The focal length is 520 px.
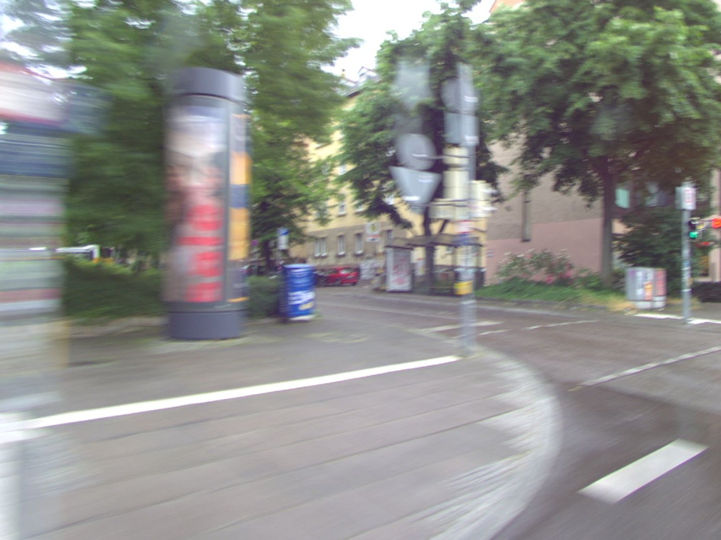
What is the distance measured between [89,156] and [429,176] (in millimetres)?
6223

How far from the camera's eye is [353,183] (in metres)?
26.7

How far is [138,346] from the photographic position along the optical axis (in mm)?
9249

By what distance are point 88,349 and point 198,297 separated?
1.92 m

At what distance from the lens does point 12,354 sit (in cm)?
852

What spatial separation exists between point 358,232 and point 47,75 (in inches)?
1667

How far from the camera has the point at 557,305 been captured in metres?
18.1

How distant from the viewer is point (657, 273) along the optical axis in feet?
57.9

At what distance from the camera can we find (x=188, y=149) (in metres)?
9.62

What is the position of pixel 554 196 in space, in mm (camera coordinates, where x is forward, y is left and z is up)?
(29056, -10961, 3988)

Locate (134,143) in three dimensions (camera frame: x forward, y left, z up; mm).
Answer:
(11716, 4927, 2671)

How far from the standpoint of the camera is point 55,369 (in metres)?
7.39

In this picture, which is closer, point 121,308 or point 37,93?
point 37,93

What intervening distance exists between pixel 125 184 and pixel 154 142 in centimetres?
138

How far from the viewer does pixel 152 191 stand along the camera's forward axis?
11.0 metres

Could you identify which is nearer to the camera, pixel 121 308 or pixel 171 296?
pixel 171 296

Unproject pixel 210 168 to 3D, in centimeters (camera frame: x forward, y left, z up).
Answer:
(965, 271, 177)

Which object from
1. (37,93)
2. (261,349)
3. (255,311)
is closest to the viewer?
(37,93)

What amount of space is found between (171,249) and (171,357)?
244cm

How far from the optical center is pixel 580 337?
10706 mm

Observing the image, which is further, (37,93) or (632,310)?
(632,310)

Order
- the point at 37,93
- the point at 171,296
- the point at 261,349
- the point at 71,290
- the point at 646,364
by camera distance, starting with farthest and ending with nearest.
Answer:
the point at 71,290, the point at 171,296, the point at 261,349, the point at 646,364, the point at 37,93

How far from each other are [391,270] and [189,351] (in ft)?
56.9
